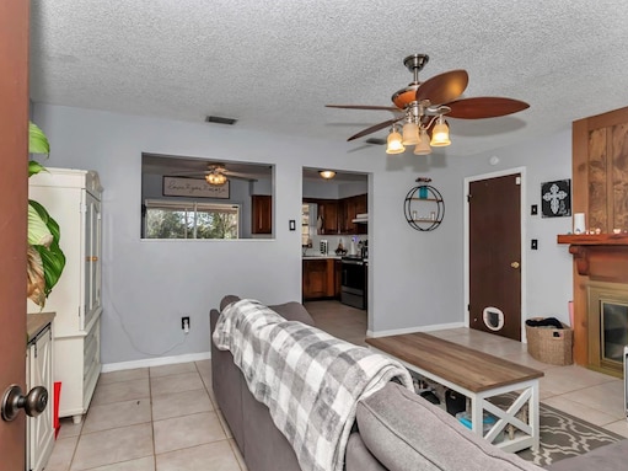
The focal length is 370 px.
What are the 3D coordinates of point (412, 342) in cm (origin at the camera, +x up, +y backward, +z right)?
(-80, -282, 74)

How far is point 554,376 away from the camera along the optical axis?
134 inches

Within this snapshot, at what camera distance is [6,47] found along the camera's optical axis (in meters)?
0.72

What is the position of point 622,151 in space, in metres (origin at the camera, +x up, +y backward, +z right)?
(0.77, -3.46, 2.85)

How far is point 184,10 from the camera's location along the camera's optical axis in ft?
6.30

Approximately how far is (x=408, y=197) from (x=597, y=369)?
2.66m

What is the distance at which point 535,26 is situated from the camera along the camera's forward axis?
6.87 feet

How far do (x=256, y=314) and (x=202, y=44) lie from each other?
167cm

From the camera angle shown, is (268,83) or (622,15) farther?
(268,83)

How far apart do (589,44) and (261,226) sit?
5.53 meters

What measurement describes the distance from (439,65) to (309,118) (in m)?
1.43

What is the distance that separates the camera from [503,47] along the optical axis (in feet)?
7.62

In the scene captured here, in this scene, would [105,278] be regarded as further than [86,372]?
Yes

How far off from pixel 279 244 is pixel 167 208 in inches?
139

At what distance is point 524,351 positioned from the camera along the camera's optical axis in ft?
13.4

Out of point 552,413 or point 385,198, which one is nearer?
point 552,413

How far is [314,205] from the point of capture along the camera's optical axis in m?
7.96

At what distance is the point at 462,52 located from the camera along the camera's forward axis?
2372mm

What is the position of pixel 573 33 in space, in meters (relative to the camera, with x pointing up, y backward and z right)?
(1.17, -2.16, 1.51)

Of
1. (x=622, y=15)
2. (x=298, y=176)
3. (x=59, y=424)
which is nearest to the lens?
(x=622, y=15)

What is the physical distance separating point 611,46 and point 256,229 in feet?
18.5

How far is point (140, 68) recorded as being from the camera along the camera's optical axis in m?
2.57

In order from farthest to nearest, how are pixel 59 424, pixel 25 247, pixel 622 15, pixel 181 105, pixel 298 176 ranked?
pixel 298 176 → pixel 181 105 → pixel 59 424 → pixel 622 15 → pixel 25 247
